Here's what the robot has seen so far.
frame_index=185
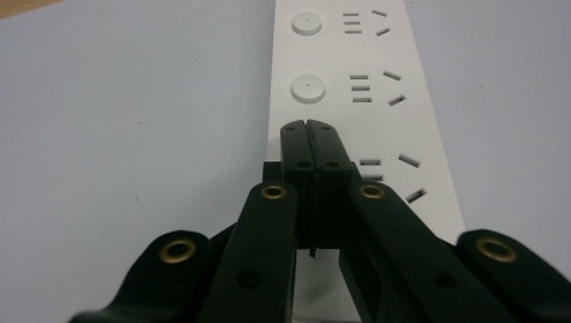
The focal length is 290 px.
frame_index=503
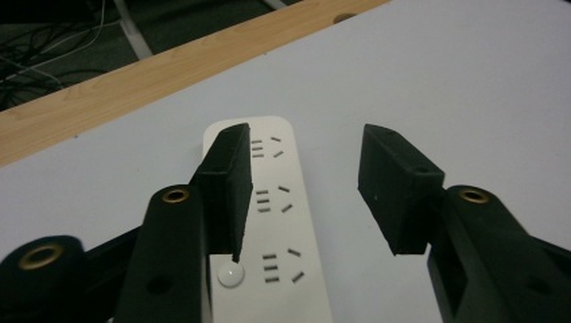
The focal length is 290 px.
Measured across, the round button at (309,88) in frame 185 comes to 16 mm.
